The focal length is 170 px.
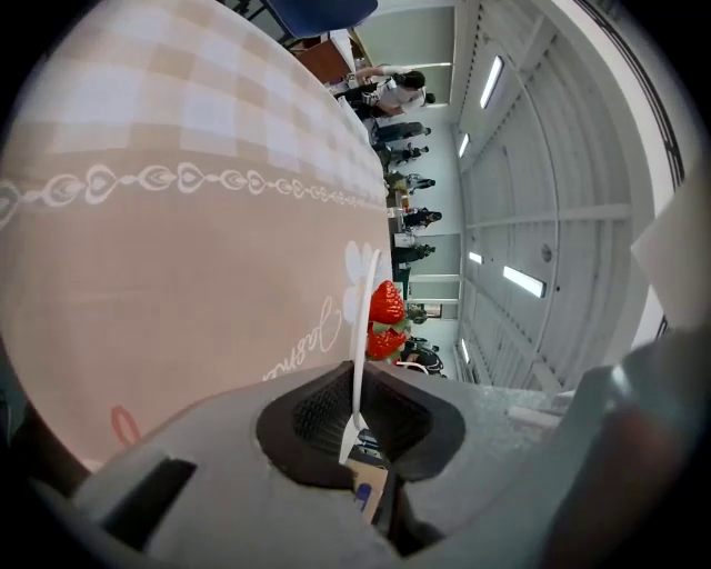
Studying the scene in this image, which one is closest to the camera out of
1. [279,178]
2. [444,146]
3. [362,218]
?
[279,178]

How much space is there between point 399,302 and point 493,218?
14.970ft

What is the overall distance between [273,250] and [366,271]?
0.732 ft

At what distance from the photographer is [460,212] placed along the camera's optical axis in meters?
4.783

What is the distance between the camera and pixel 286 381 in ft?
0.247

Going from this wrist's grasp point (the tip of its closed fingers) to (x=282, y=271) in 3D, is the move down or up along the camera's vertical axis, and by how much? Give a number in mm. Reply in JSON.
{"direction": "up", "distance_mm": 62}

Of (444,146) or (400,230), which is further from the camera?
(444,146)

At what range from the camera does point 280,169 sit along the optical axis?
0.423 ft

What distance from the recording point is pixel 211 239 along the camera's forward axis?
0.268 ft

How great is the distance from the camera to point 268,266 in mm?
124

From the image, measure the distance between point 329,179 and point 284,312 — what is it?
0.597 ft

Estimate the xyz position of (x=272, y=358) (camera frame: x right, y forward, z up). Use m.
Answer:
(-0.068, 0.123, -0.064)

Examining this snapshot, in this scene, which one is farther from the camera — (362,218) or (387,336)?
(362,218)

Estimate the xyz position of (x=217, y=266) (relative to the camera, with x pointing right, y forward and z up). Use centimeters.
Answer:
(-8.5, 8.6, 0.9)

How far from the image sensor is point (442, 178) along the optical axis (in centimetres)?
449.0

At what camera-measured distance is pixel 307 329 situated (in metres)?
0.168

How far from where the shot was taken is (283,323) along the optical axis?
13.8 centimetres

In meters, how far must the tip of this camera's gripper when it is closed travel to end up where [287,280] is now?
0.094

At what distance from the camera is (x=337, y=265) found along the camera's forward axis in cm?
22.8

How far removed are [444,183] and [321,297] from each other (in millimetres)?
6078

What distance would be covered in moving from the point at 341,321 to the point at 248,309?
0.484 ft

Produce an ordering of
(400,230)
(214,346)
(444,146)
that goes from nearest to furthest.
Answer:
(214,346), (400,230), (444,146)

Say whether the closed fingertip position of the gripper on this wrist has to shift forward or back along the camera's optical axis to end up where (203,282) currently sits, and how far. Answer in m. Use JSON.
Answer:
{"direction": "back", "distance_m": 0.032}

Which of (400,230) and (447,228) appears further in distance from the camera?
(447,228)

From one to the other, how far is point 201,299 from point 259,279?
0.045m

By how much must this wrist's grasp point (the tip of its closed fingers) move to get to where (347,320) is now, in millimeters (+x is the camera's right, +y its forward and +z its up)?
(-21, 144, -8)

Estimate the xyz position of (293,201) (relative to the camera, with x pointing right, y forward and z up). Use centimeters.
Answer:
(-6.0, 14.9, 7.7)
